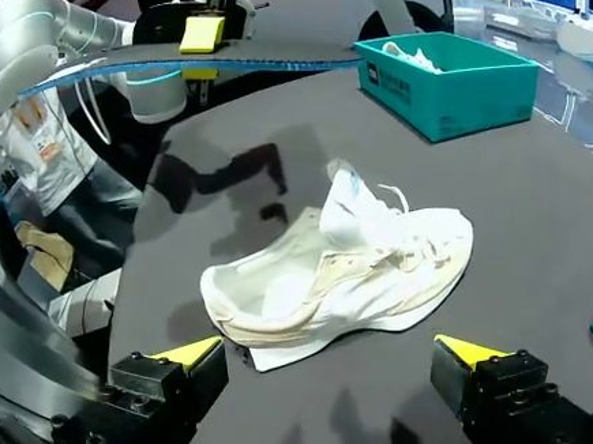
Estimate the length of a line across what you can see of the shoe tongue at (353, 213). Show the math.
Actual span: about 5.6 cm
Edges: (349, 248), (359, 176)
Span in the image = sqrt((359 - 349)^2 + (248 - 176)^2) = 73 px
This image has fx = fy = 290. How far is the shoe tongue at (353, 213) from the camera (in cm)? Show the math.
Depth = focal length * actual span / span in the image = 290 * 5.6 / 73 = 22.2 cm
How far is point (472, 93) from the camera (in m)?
0.43
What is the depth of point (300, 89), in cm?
82.3
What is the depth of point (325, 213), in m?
0.20
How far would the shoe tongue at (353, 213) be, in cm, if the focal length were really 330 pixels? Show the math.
Depth = focal length * actual span / span in the image = 330 * 5.6 / 73 = 25.3 cm
